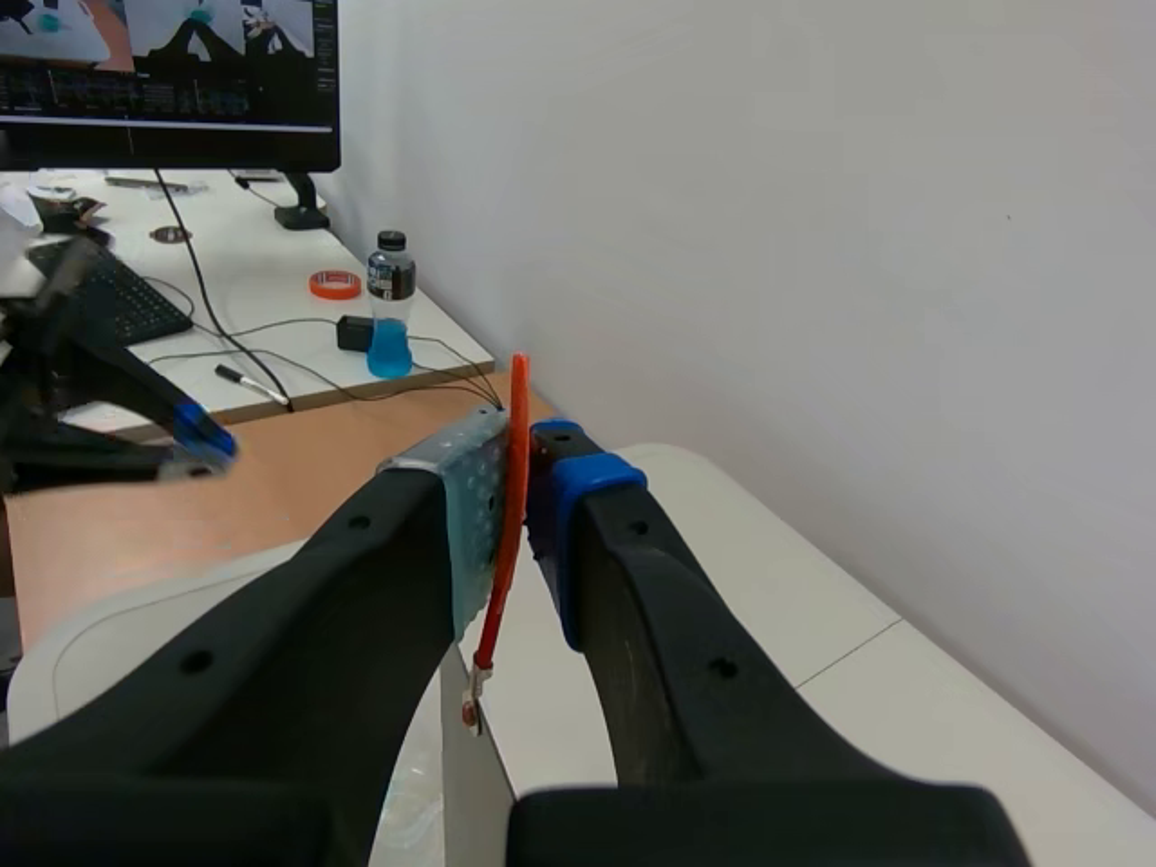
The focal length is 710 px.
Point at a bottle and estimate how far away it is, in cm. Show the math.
Pixel: (391, 266)
Opposite edges: (390, 378), (392, 232)
Size in the image = √((392 - 390)² + (378 - 232)²) = 146 px
Physical size ≈ 22.6 cm
Depth = focal length · physical size / size in the image = 710 · 22.6 / 146 = 109.9 cm
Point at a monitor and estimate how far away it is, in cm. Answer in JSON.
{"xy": [111, 82], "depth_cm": 111.3}
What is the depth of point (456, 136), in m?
1.163
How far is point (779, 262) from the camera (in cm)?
72.7
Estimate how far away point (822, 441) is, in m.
0.737
